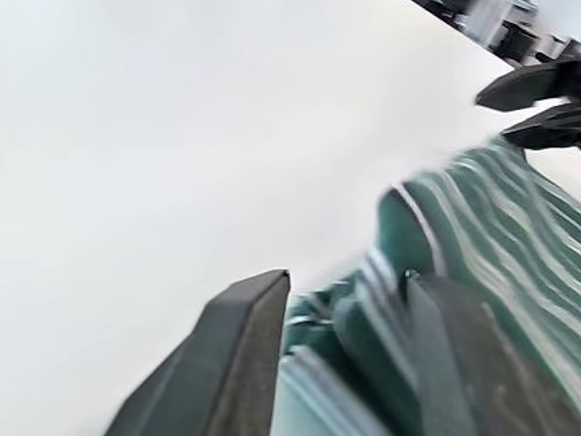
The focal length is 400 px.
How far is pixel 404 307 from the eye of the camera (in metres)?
0.10

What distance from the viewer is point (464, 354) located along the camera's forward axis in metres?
0.06

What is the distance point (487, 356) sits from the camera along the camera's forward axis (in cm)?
6.1

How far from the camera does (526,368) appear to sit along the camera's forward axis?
0.06 m

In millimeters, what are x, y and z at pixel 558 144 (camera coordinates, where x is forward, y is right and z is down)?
(266, 185, -51)

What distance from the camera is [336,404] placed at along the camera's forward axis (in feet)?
0.34

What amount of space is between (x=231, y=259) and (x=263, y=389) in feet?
0.27

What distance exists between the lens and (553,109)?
25.7cm

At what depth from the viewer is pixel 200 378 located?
0.06 metres

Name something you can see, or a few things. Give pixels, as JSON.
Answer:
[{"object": "shirt", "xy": [540, 251]}]

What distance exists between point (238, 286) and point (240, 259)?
0.231 feet

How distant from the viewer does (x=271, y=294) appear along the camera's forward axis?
0.08m

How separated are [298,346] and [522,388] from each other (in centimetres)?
6.2

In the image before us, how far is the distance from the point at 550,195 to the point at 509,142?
5.1 centimetres

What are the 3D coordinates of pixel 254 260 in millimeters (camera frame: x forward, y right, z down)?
(156, -14, 17)
